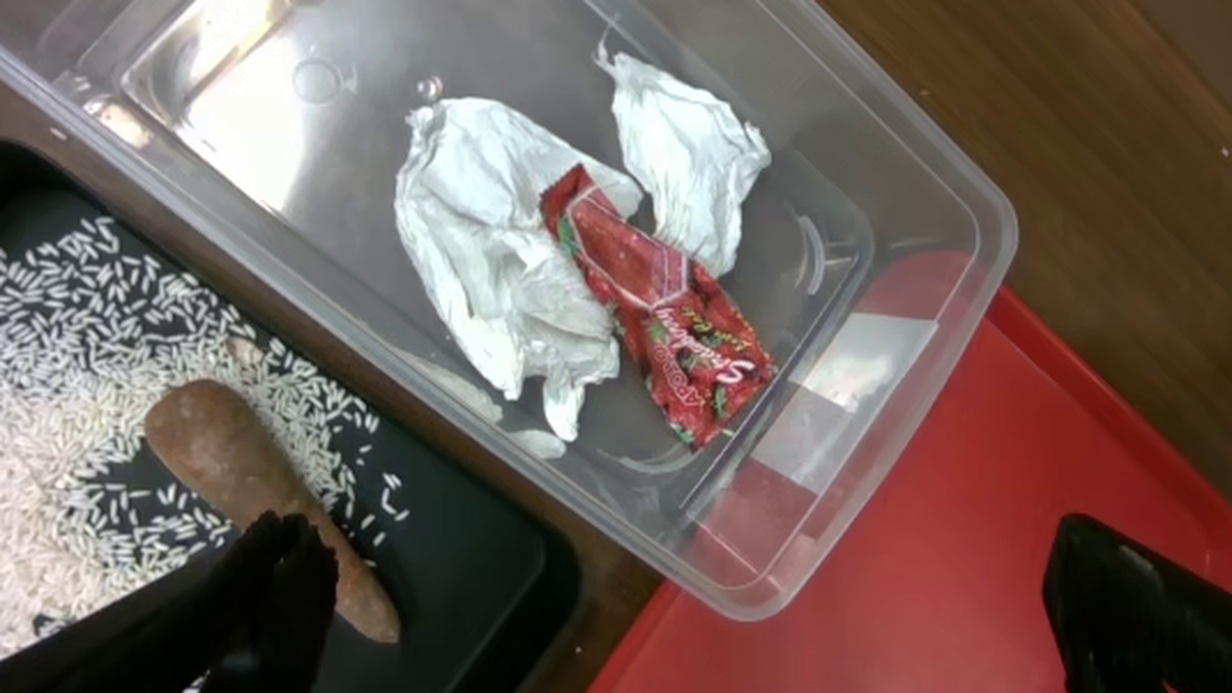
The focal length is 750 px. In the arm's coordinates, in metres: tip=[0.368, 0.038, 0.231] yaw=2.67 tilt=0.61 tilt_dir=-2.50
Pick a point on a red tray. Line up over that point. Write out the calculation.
Red tray: at (910, 622)
Going straight down, the gripper lands at: (523, 411)
Error right in the picture ≈ 0.196 m
Error up in the picture ≈ -0.109 m
Picture right, in the arm's axes = (cos(yaw), sin(yaw)) = (cos(2.67), sin(2.67)) = (-0.891, 0.454)
Picture up, in the arm's axes = (-sin(yaw), cos(yaw)) = (-0.454, -0.891)
Move = error right · picture right + error up · picture up = 0.196 · (-0.891, 0.454) + (-0.109) · (-0.454, -0.891) = (-0.125, 0.186) m
Goal = tip + move = (0.368, 0.038) + (-0.125, 0.186) = (0.243, 0.224) m
Length of the move = √((-0.125)² + 0.186²) = 0.224 m
Lined up already (within 0.02 m)? 0.224 ≥ 0.02, so no
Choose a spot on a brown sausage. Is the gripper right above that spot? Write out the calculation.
Brown sausage: at (210, 438)
Going straight down, the gripper lands at: (523, 411)
Error right in the picture ≈ -0.112 m
Error up in the picture ≈ -0.007 m
Picture right, in the arm's axes = (cos(yaw), sin(yaw)) = (cos(2.67), sin(2.67)) = (-0.891, 0.454)
Picture up, in the arm's axes = (-sin(yaw), cos(yaw)) = (-0.454, -0.891)
Move = error right · picture right + error up · picture up = -0.112 · (-0.891, 0.454) + (-0.007) · (-0.454, -0.891) = (0.103, -0.045) m
Goal = tip + move = (0.368, 0.038) + (0.103, -0.045) = (0.471, -0.007) m
Length of the move = √(0.103² + (-0.045)²) = 0.112 m
Lined up (within 0.02 m)? 0.112 ≥ 0.02, so no
